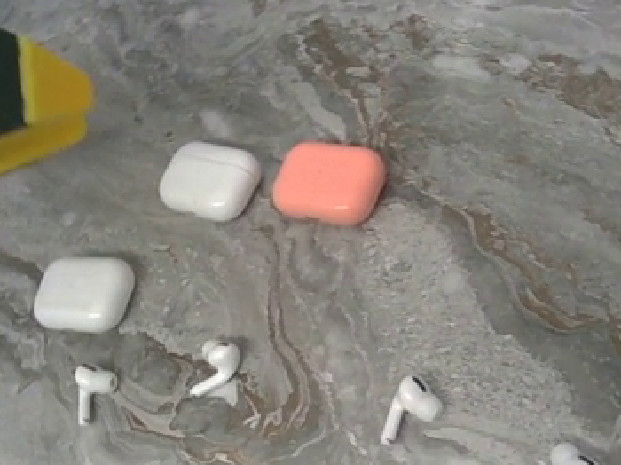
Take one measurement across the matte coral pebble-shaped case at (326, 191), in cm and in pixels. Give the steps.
Physical size ~ 4.2 cm
Edge pixels: (322, 220), (335, 145)
Apparent size = sqrt((335 - 322)**2 + (220 - 145)**2) = 76 px
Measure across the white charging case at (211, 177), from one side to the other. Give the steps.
Physical size ~ 4.2 cm
Edge pixels: (201, 215), (219, 147)
Apparent size = sqrt((219 - 201)**2 + (215 - 147)**2) = 70 px
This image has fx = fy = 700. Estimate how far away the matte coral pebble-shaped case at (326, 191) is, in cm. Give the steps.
Distance from the camera = focal length * physical size / apparent size = 700 * 4.2 / 76 = 38.7 cm
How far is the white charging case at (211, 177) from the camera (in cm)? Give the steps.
Distance from the camera = focal length * physical size / apparent size = 700 * 4.2 / 70 = 42.0 cm
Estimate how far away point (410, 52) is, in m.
0.41
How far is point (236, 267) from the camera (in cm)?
38.3
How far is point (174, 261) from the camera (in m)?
0.40
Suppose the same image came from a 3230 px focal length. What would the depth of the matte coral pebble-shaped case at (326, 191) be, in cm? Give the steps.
Distance from the camera = focal length * physical size / apparent size = 3230 * 4.2 / 76 = 178.5 cm
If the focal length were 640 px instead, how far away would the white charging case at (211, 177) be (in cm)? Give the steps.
Distance from the camera = focal length * physical size / apparent size = 640 * 4.2 / 70 = 38.4 cm
